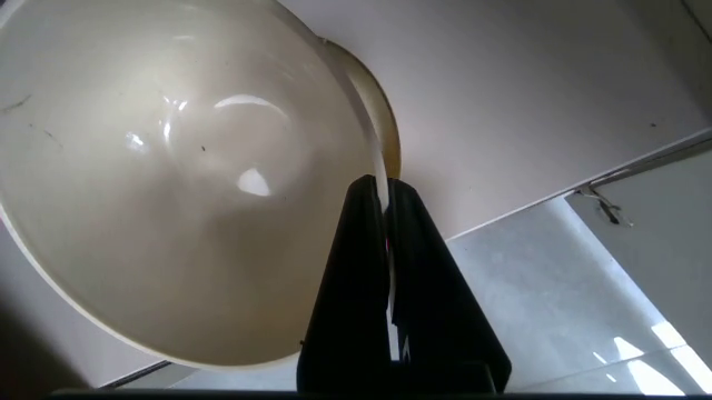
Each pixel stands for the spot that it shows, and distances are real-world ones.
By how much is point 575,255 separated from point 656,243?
0.268 meters

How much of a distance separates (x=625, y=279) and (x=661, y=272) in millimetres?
229

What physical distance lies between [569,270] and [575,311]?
6.2 centimetres

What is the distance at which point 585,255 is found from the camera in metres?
0.555

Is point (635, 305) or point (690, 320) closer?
point (690, 320)

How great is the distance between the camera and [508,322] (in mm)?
579

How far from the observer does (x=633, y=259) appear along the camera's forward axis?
37.7 centimetres

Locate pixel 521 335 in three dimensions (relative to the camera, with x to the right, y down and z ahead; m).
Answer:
(0.262, 0.214, 0.571)

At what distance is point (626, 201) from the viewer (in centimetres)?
31.0

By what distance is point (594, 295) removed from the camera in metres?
0.544

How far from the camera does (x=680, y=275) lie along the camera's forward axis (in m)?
0.308

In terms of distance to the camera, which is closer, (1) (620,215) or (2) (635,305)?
(1) (620,215)

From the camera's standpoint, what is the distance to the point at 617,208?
0.333 metres

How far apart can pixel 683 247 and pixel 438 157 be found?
0.198 metres

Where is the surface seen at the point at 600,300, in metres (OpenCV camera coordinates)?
(0.366, 0.151, 0.541)

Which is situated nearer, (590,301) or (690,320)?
(690,320)

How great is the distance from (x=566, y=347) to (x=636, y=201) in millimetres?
350

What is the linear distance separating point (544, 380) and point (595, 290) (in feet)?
0.519

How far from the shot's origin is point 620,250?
396mm

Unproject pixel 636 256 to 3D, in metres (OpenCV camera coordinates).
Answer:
(0.284, 0.057, 0.364)

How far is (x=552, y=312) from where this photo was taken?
56.0cm
